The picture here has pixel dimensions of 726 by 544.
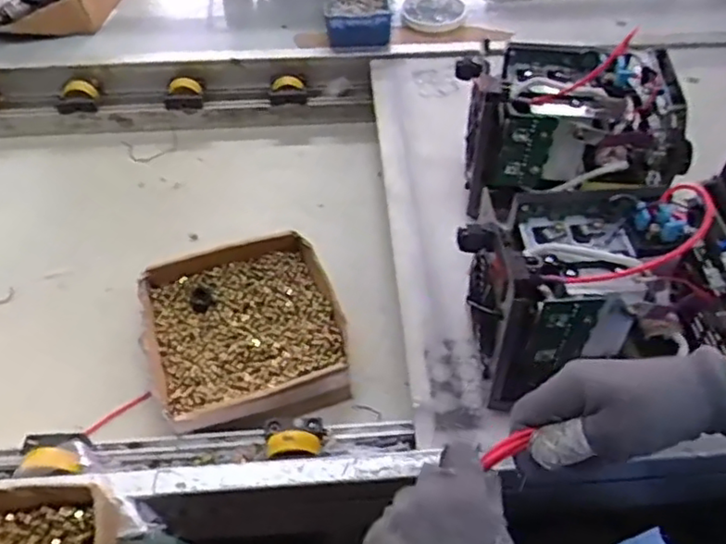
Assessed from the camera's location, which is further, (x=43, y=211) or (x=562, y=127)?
(x=43, y=211)

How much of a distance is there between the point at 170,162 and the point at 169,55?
0.161m

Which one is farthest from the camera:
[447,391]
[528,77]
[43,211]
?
[43,211]

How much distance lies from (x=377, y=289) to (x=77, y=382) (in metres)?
0.343

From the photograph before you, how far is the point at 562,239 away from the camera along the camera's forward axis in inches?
20.68

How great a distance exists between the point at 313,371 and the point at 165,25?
678 millimetres

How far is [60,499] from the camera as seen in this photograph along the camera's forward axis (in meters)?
0.486

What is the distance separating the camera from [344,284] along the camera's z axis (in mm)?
734

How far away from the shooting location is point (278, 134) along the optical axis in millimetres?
958

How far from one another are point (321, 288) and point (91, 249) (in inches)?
12.15

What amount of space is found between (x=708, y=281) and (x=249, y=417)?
0.418 m

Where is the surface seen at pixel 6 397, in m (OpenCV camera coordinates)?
(-0.380, 0.133, 0.714)

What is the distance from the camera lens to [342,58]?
37.25 inches

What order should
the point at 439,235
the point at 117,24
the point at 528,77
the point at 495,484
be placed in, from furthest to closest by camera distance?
the point at 117,24 → the point at 439,235 → the point at 528,77 → the point at 495,484

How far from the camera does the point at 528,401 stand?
431 mm

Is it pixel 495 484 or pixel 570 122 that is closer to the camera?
pixel 495 484

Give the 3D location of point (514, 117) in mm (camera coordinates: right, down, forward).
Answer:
(149, -152, 639)

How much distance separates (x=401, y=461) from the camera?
1.781 ft

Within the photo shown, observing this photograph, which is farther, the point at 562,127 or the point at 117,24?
the point at 117,24

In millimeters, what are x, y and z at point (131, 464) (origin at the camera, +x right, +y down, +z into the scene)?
(-208, 174, 601)

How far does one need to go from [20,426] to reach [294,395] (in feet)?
0.991

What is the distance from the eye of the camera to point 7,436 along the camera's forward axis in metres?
0.697

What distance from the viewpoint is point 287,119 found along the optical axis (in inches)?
37.72
